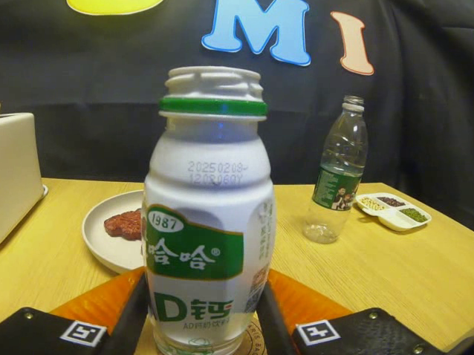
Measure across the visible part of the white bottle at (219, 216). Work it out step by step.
Actual size ≈ 4.9 cm
Edges: (143, 216), (276, 216)
Size in pixels = 276 − 143 = 133 px
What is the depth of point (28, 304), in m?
0.15
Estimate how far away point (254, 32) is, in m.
0.56
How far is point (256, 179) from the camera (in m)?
0.08
